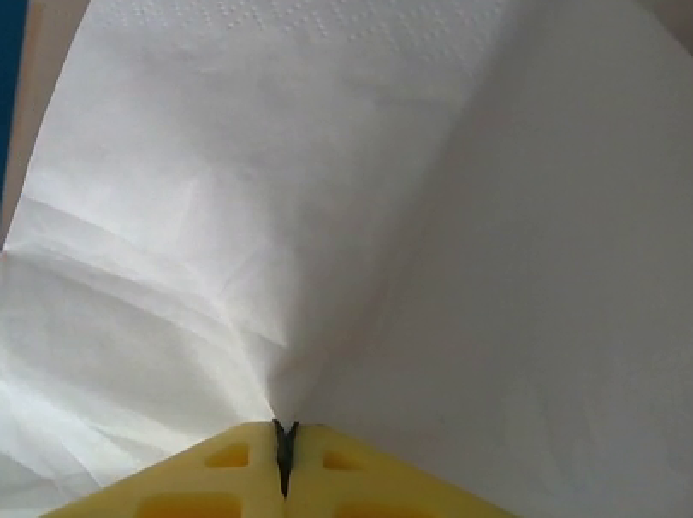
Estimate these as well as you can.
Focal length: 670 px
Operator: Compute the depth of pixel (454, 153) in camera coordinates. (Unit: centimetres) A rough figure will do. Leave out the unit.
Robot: 11
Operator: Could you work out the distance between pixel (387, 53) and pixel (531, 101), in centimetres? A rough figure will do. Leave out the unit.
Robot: 3
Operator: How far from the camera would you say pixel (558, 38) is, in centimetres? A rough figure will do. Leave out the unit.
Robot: 12
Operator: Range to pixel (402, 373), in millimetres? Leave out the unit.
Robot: 117
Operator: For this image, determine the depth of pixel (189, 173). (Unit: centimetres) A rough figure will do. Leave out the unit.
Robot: 11
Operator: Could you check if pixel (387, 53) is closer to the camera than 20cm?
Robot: yes
